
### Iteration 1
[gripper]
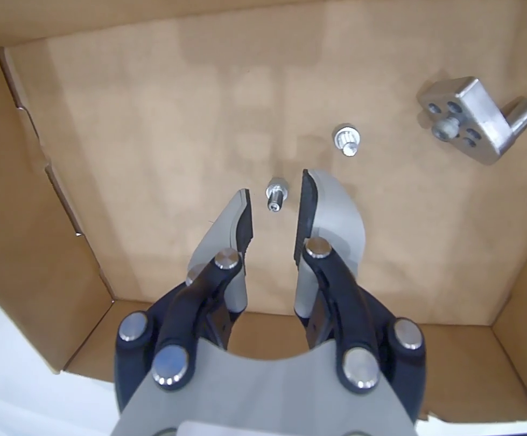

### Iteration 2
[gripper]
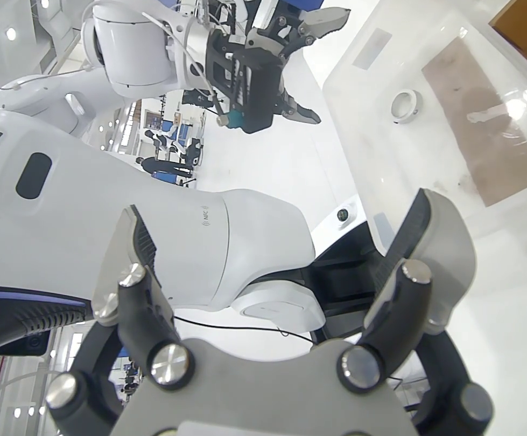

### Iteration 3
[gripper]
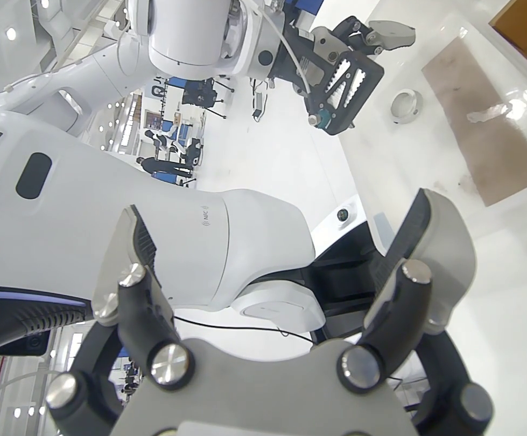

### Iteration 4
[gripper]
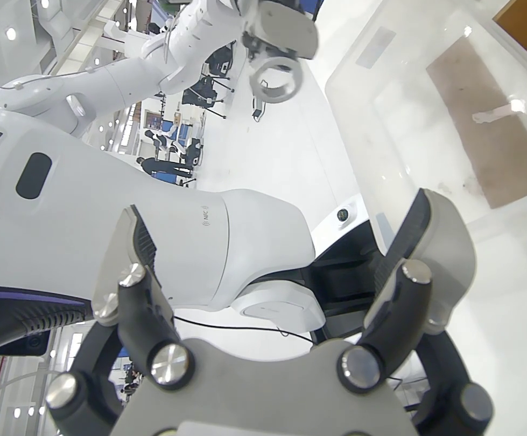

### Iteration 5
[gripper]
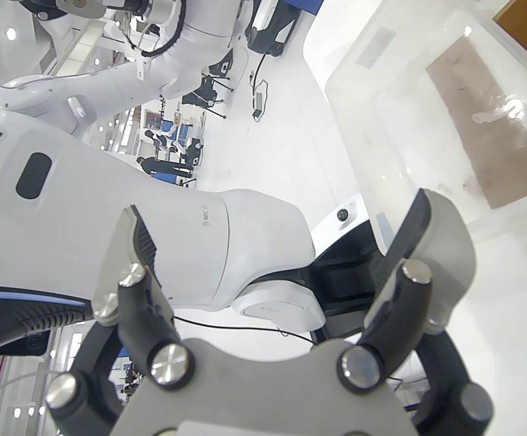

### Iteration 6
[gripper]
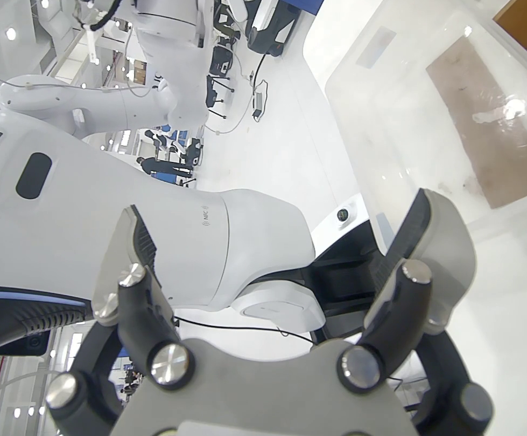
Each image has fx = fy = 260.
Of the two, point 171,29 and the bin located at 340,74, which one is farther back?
bin located at 340,74
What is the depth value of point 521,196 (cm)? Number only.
25.0
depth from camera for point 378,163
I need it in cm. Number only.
39.8
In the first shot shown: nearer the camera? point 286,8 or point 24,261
point 286,8
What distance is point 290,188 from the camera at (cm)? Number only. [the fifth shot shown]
194.1
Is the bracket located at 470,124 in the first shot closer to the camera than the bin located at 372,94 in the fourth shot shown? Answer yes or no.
Yes
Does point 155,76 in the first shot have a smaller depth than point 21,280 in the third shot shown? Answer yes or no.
Yes
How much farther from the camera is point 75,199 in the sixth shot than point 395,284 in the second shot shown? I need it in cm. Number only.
24.0
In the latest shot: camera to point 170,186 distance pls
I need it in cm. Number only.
44.9
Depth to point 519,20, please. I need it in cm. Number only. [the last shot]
20.6
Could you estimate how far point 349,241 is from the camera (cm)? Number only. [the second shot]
94.5
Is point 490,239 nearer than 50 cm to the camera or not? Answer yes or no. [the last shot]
Yes
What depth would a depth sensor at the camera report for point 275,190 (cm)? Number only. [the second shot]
211.0
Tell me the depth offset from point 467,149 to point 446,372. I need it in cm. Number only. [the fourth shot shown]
-22.8
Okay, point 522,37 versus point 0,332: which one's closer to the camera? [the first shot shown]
point 522,37
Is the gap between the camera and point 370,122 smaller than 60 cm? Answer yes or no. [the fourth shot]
Yes
